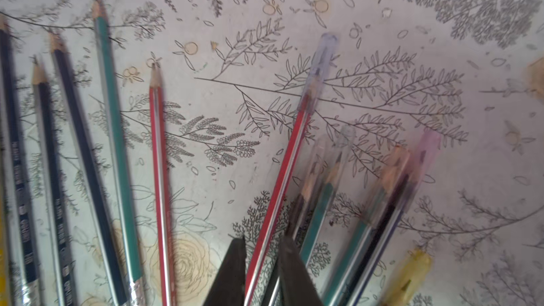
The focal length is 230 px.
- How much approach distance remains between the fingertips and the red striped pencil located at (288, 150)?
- 5.3 cm in the pointing direction.
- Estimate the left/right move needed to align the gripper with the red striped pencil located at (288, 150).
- 1.6 cm to the right to line up with the red striped pencil located at (288, 150).
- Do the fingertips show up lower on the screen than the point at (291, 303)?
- No.
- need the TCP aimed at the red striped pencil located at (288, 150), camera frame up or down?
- The answer is up.
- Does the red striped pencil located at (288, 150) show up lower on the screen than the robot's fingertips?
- No.
